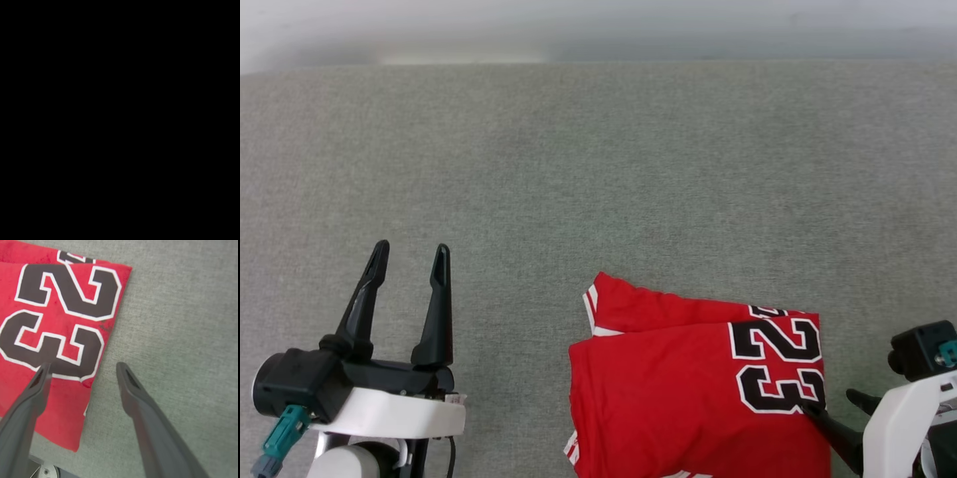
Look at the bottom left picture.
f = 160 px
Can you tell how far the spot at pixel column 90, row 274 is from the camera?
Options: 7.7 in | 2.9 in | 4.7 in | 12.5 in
4.7 in

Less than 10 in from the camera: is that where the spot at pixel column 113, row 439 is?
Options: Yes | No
Yes

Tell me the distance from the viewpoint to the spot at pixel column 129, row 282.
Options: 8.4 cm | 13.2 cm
13.2 cm

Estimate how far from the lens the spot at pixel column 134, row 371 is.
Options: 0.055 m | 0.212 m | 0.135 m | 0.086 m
0.135 m

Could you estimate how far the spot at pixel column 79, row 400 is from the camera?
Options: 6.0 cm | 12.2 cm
12.2 cm

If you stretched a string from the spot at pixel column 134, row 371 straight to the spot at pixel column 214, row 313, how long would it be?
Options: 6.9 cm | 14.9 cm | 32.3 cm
6.9 cm

